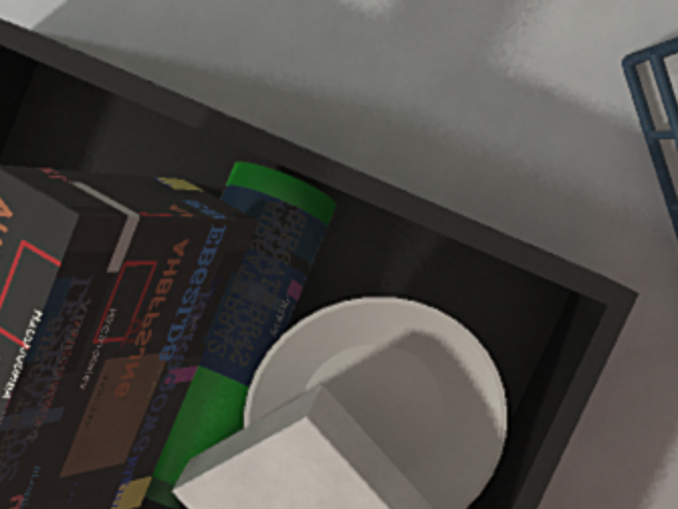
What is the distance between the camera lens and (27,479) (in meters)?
0.737

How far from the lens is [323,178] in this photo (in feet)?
2.747

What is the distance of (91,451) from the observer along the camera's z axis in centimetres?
78.2

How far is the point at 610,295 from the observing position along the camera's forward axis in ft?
2.767

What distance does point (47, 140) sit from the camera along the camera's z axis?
95.1cm

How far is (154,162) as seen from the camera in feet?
3.126

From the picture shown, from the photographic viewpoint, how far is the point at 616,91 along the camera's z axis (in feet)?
3.131

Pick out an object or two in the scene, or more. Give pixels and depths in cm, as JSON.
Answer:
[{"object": "box", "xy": [47, 382], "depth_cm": 71.2}]
